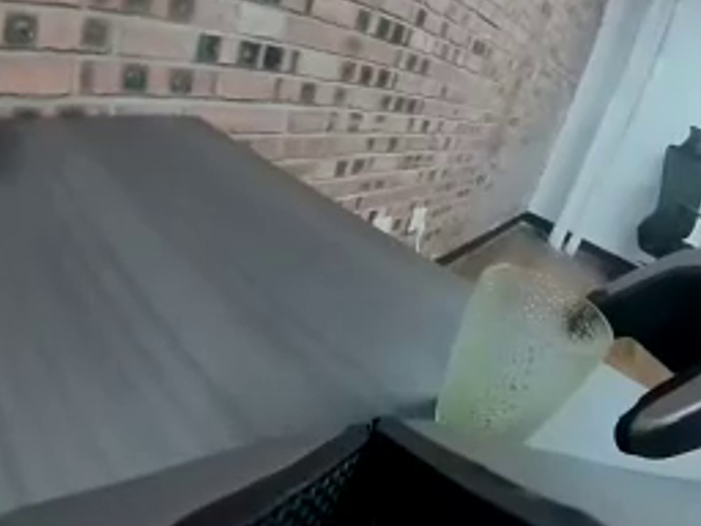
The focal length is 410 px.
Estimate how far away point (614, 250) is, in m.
2.828
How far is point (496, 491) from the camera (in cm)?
7.0
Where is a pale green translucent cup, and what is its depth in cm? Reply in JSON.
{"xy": [529, 343], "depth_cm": 16.6}
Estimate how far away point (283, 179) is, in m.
0.523
